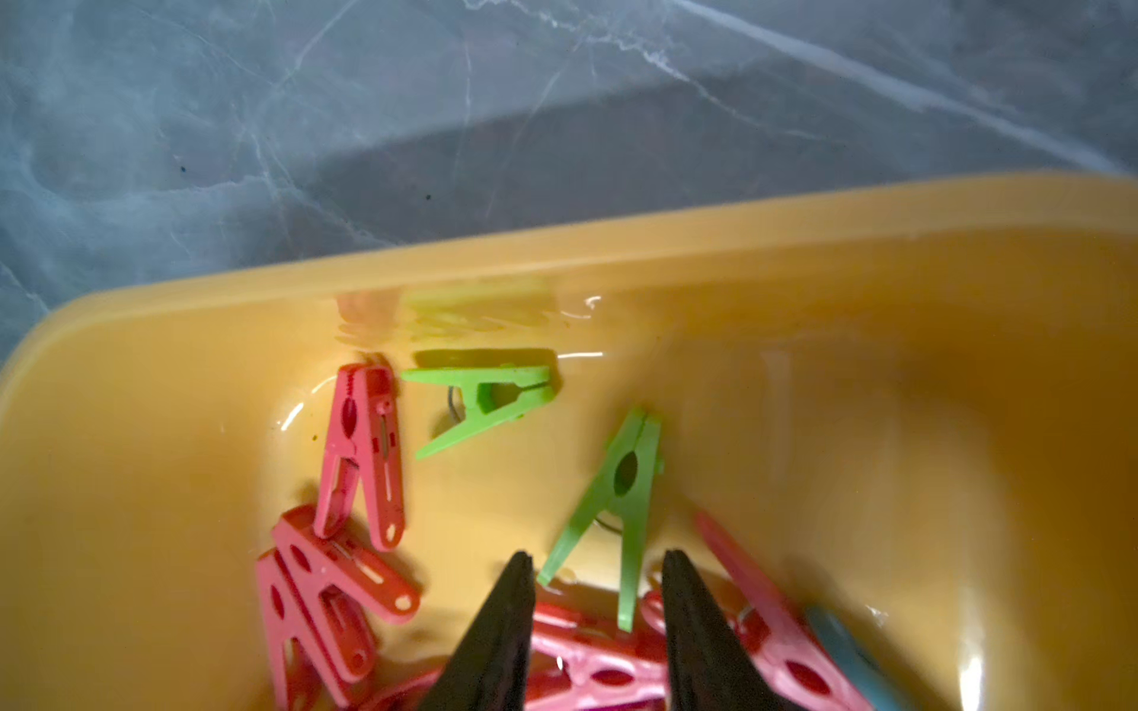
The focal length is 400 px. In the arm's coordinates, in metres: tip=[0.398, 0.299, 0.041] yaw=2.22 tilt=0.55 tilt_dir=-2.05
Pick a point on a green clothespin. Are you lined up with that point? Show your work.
Green clothespin: at (622, 495)
Spot straight below the gripper: (606, 531)
Gap right in the image ≈ 0.005 m
Gap up in the image ≈ 0.012 m
Image right, in the arm's axes = (cos(yaw), sin(yaw)) = (cos(2.22), sin(2.22)) = (-0.605, 0.797)
Image up, in the arm's axes = (-sin(yaw), cos(yaw)) = (-0.797, -0.605)
Move = gap right × image right + gap up × image up = 0.005 × (-0.605, 0.797) + 0.012 × (-0.797, -0.605) = (-0.013, -0.003) m
New position = tip + move = (0.398, 0.299) + (-0.013, -0.003) = (0.385, 0.296) m
Length of the move = √((-0.013)² + (-0.003)²) = 0.013 m
Lined up (within 0.02 m)? 0.013 < 0.02, so yes
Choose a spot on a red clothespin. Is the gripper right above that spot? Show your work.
Red clothespin: at (361, 448)
Spot straight below the gripper: (606, 531)
Gap right in the image ≈ -0.077 m
Gap up in the image ≈ 0.021 m
Image right, in the arm's axes = (cos(yaw), sin(yaw)) = (cos(2.22), sin(2.22)) = (-0.605, 0.797)
Image up, in the arm's axes = (-sin(yaw), cos(yaw)) = (-0.797, -0.605)
Move = gap right × image right + gap up × image up = -0.077 × (-0.605, 0.797) + 0.021 × (-0.797, -0.605) = (0.030, -0.074) m
New position = tip + move = (0.398, 0.299) + (0.030, -0.074) = (0.428, 0.225) m
Length of the move = √(0.030² + (-0.074)²) = 0.080 m
Lined up (within 0.02 m)? 0.080 ≥ 0.02, so no
